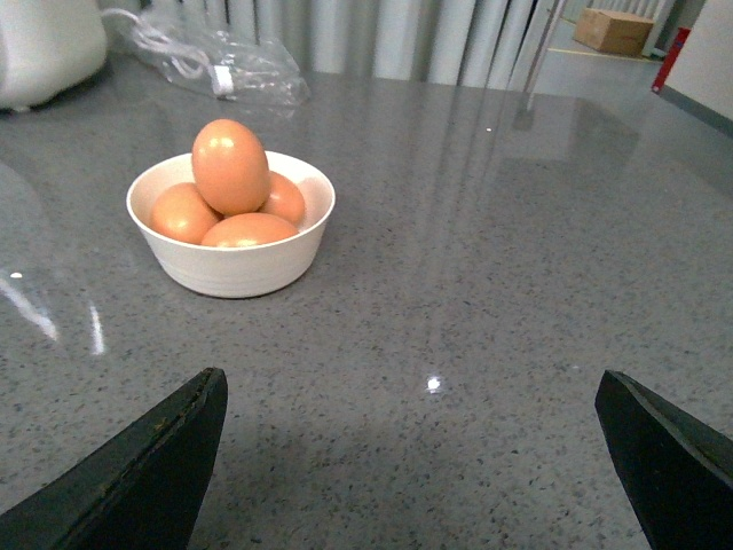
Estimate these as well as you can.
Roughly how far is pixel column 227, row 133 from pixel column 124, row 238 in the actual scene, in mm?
111 millimeters

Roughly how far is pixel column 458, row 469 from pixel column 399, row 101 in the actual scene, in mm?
493 millimeters

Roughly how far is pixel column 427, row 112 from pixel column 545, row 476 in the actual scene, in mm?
467 millimeters

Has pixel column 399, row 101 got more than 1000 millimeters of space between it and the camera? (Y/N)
N

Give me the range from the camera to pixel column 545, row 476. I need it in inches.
8 inches

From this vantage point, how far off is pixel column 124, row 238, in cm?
30 centimeters

